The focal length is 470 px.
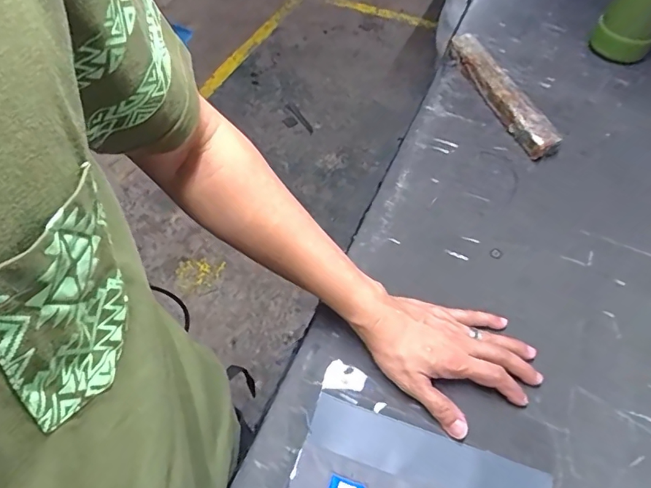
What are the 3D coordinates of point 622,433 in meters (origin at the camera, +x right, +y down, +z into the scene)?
(0.285, 0.183, 0.463)

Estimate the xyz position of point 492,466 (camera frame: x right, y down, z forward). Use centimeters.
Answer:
(15.0, 20.0, 42.8)

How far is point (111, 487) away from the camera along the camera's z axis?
0.23m

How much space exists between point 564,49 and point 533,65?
3.23 inches

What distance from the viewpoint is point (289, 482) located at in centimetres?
40.9

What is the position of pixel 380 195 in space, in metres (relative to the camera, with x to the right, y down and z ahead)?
(0.071, -0.062, 0.607)

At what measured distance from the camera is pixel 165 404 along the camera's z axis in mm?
282

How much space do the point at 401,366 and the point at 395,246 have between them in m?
0.17

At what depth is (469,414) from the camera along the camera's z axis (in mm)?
452

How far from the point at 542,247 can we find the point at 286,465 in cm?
38.8

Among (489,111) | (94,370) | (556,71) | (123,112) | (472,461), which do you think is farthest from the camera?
(556,71)

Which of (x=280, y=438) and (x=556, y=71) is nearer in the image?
(x=280, y=438)

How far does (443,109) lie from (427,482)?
520mm

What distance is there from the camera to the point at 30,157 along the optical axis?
0.17 meters

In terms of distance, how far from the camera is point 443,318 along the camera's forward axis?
1.584ft

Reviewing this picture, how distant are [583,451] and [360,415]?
0.697 feet

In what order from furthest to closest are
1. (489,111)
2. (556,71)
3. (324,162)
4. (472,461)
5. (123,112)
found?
(324,162)
(556,71)
(489,111)
(472,461)
(123,112)

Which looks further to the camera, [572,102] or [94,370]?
[572,102]

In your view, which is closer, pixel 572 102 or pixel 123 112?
pixel 123 112

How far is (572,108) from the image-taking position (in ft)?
2.36

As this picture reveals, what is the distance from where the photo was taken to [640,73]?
820 millimetres

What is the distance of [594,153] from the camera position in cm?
70.1

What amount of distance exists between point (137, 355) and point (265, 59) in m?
2.39
